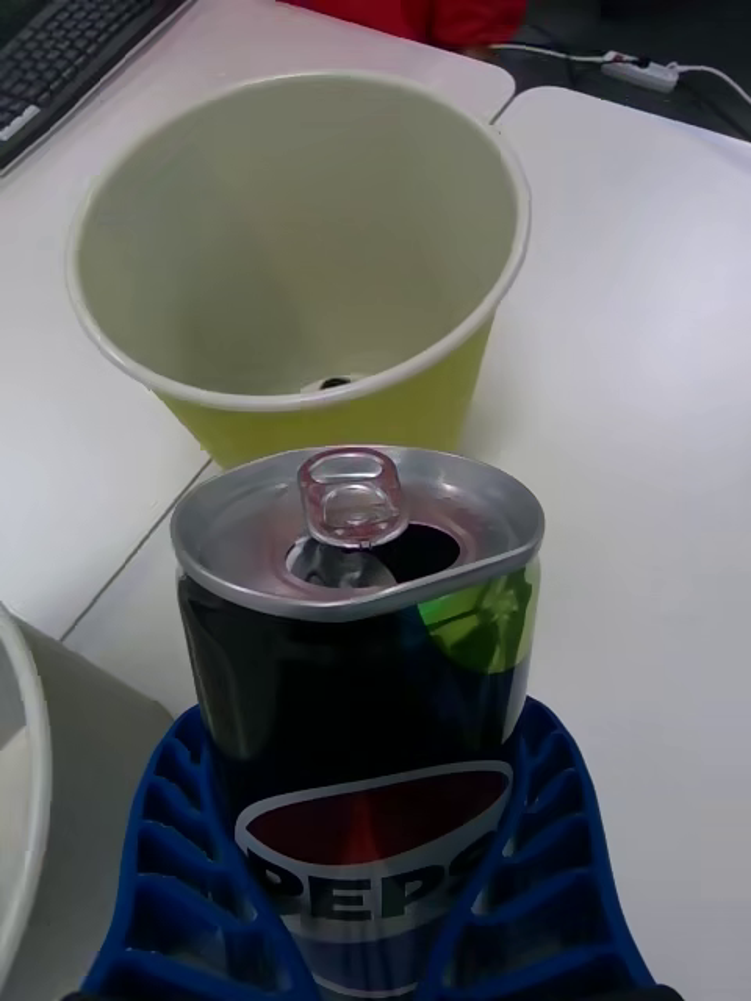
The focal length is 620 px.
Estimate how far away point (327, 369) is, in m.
0.49
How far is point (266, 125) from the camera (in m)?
0.32
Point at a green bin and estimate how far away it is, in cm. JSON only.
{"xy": [298, 257], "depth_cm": 39.1}
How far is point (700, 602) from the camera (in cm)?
41.0
